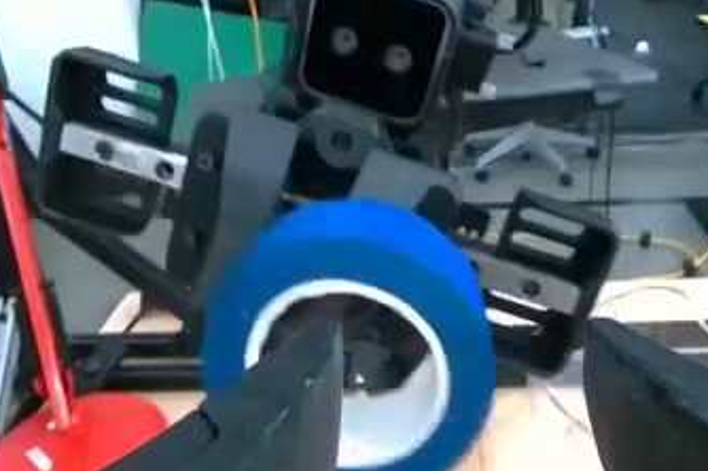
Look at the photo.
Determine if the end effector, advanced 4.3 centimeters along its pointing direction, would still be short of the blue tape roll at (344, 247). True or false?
false

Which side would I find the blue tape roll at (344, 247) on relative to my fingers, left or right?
left

